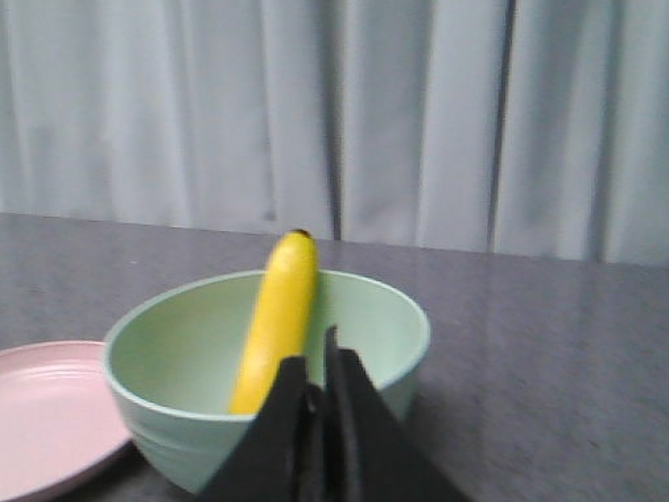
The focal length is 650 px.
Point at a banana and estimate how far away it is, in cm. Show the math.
Location: (275, 319)
Opposite edges: (252, 318), (307, 332)
Size in the image = sqrt((307 - 252)^2 + (332 - 318)^2) = 57 px
Physical size ≈ 3.9 cm
Distance = focal length * physical size / size in the image = 650 * 3.9 / 57 = 44.5 cm
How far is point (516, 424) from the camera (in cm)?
46.1
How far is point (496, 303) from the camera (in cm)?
65.2
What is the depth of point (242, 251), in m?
0.830
